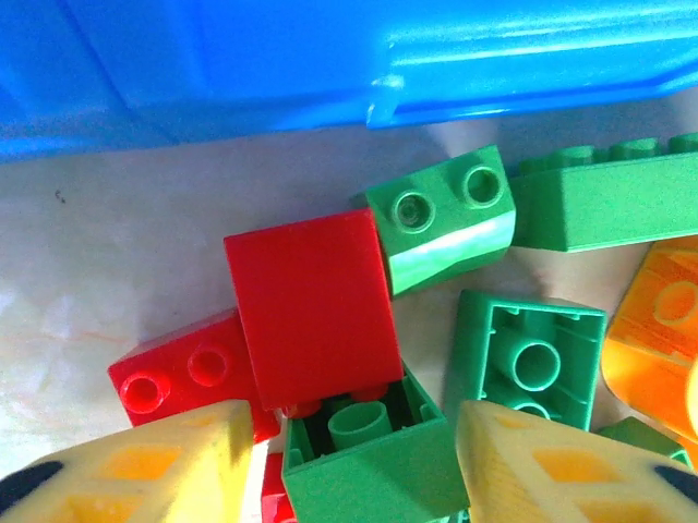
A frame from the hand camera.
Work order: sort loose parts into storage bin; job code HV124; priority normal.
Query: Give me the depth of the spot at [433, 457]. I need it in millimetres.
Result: 79 mm
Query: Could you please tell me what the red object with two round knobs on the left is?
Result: A toy building brick.
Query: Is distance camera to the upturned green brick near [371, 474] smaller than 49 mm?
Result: No
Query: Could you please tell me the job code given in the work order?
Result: The job code is HV124.
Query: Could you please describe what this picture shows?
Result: Red, green and orange toy building bricks lie on a pale surface beside a large blue plastic object, with two yellowish gripper fingers reaching in from the bottom.
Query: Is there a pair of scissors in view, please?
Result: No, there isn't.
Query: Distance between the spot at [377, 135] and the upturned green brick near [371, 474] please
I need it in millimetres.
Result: 85 mm
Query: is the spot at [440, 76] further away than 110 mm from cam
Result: No
